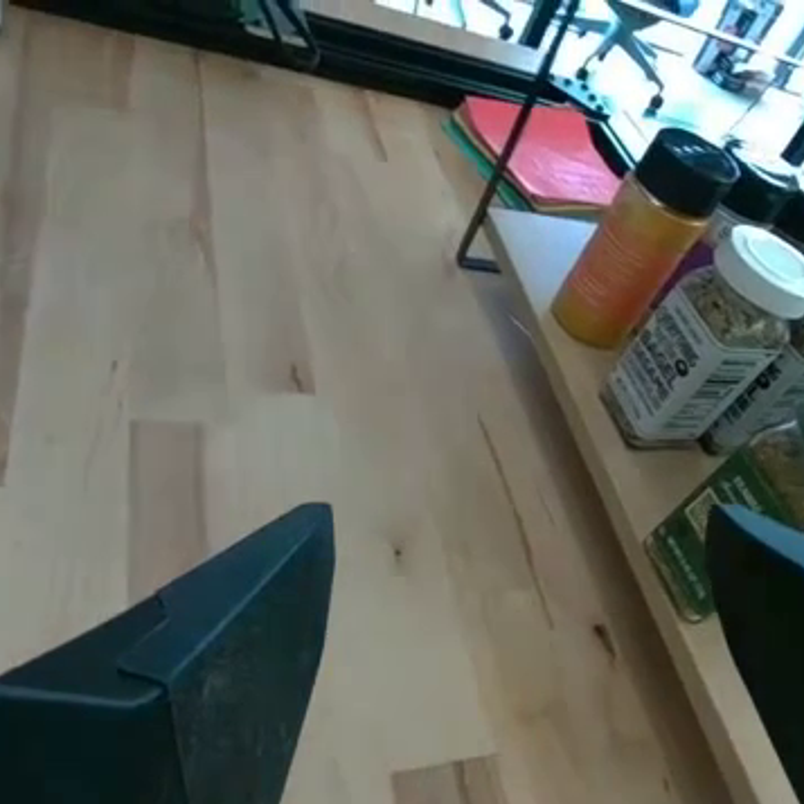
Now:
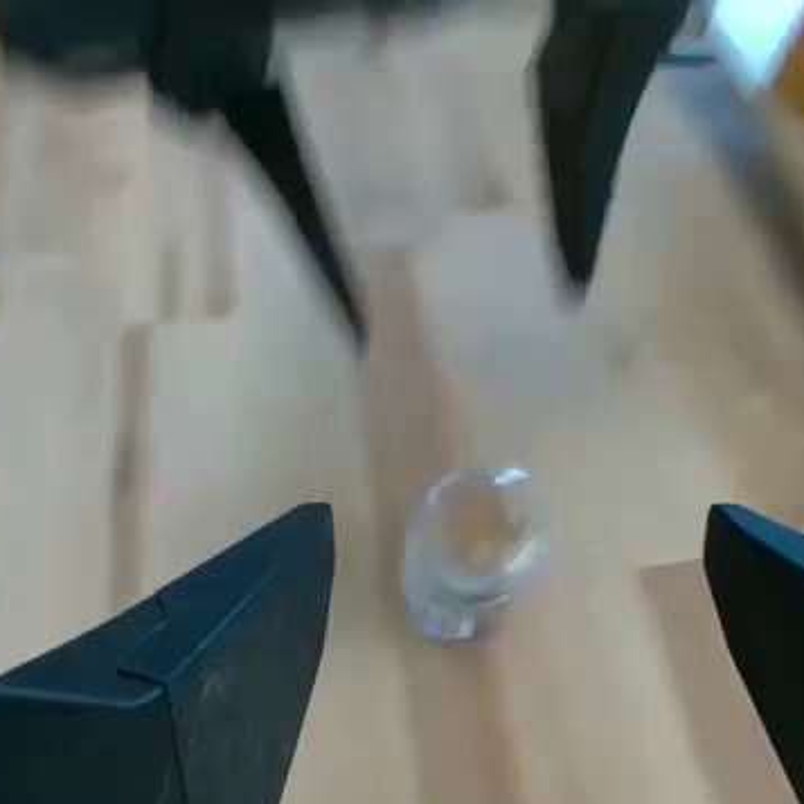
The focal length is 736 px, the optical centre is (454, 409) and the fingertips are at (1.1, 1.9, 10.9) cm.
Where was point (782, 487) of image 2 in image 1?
[536, 683]
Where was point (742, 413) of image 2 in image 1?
[504, 607]
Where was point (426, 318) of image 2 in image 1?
[213, 497]
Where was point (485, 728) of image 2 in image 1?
out of view
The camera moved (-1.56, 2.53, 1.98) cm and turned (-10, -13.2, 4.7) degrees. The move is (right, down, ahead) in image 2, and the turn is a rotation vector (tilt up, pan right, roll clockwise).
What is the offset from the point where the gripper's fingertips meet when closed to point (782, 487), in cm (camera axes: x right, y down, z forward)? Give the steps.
In image 1: (536, 683)
Lens distortion: small
With the camera's turn undone = (536, 683) rotated by (10, 13.2, -4.7) degrees = (725, 540)
Shift in x = 725 − 782 = -57 px
Pixels from centre = 725 − 454 = 271 px
Depth = (focal length × move right − pixels from centre × move ahead) / shift = (736 × (-1.56) − 271 × 1.98) / (-57) = (-1148.16 − 536.58) / (-57) = -1684.74 / (-57) = 29.6 cm
Right of the camera = (x − centre x) × depth / focal length = (782 − 454) × 29.6 / 736 = 13.2 cm
Down from the camera = (y − centre y) × depth / focal length = (487 − 409) × 29.6 / 736 = 3.1 cm
Offset = (right, down, depth) − fingertips = (13.2, 3.1, 29.6) − (1.1, 1.9, 10.9) = (12.1, 1.2, 18.7) cm
Between the fingers? no
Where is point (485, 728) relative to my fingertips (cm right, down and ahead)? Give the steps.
In image 1: out of view, so can't triangulate
Depth by eye ≈ 22.4 cm
Right of the camera = (x − centre x) × depth / focal length = (485 − 454) × 22.4 / 736 = 0.9 cm
Down from the camera = (y − centre y) × depth / focal length = (728 − 409) × 22.4 / 736 = 9.7 cm
Offset = (right, down, depth) − fingertips = (0.9, 9.7, 22.4) − (1.1, 1.9, 10.9) = (-0.2, 7.8, 11.5) cm
Between the fingers? no
